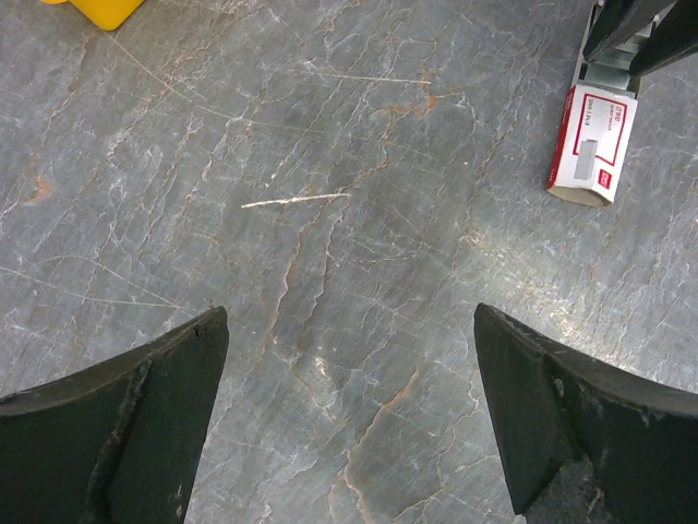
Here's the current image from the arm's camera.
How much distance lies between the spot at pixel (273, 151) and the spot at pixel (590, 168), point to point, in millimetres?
Around 193 mm

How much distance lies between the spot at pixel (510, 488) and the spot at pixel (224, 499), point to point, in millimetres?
Around 207 mm

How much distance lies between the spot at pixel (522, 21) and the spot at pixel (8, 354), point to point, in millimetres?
Around 395 mm

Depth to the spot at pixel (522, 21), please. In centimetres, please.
Around 27.6 cm

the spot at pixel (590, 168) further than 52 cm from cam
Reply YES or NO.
NO

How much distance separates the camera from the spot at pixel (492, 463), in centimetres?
Around 25.7 cm

